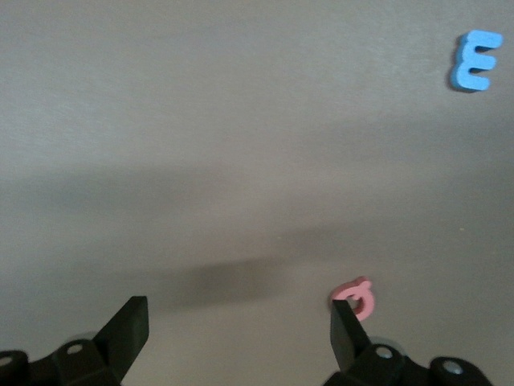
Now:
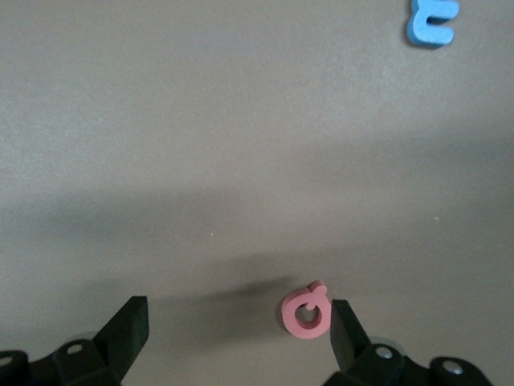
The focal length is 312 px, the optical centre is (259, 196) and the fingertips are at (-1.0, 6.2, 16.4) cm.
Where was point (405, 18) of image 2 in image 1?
[450, 67]
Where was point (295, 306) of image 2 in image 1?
[345, 296]
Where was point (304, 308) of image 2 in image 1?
[351, 298]
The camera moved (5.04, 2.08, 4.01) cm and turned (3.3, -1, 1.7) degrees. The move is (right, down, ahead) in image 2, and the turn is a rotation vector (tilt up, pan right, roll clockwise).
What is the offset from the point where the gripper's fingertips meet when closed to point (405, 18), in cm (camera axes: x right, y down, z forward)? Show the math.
In image 1: (450, 67)
Lens distortion: small
With the camera's turn undone = (450, 67) rotated by (-3.3, 1, -1.7) degrees = (450, 81)
Disparity in y = 81 - 18 = 63 px
Pixels from centre = 81 - 196 = -115 px
Depth = (focal length * move down - pixels from centre * move ahead) / disparity = (312 * 2.08 - (-115) * 4.01) / 63 = (648.96 - (-461.15)) / 63 = 1110.11 / 63 = 17.6 cm
Right of the camera ≈ 8.4 cm
Down from the camera ≈ -10.1 cm
Offset = (right, down, depth) - fingertips = (8.4, -10.1, 17.6) - (-1.0, 6.2, 16.4) = (9.4, -16.3, 1.2) cm
Between the fingers? no
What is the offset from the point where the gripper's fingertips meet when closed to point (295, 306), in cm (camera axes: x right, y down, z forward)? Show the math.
In image 1: (345, 296)
Lens distortion: small
With the camera's turn undone = (345, 296) rotated by (-3.3, 1, -1.7) degrees = (356, 314)
Disparity in x = 356 - 295 = 61 px
Pixels from centre = 356 - 259 = 97 px
Depth = (focal length * move right - pixels from centre * move ahead) / disparity = (312 * 5.04 - 97 * 4.01) / 61 = (1572.48 - 388.97) / 61 = 1183.51 / 61 = 19.4 cm
Right of the camera = (x - centre x) * depth / focal length = (295 - 259) * 19.4 / 312 = 2.2 cm
Down from the camera = (y - centre y) * depth / focal length = (306 - 196) * 19.4 / 312 = 6.8 cm
Offset = (right, down, depth) - fingertips = (2.2, 6.8, 19.4) - (-1.0, 6.2, 16.4) = (3.2, 0.6, 3.0) cm
Between the fingers? no
